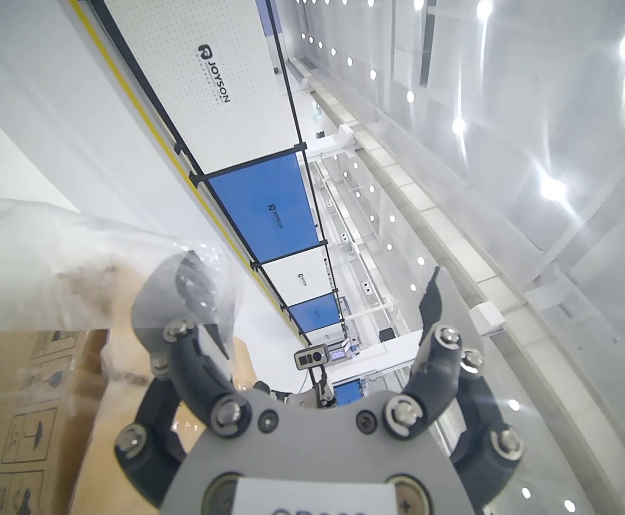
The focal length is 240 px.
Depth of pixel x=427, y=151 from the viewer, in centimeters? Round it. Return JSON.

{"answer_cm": 697}

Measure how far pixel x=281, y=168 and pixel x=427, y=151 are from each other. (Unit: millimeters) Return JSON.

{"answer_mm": 6250}

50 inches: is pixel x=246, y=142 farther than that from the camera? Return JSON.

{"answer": true}

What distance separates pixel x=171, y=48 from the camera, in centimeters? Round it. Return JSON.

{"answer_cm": 155}

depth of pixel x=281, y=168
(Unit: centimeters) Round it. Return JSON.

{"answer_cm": 246}

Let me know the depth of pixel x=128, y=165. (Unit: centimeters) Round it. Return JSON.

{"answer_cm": 142}

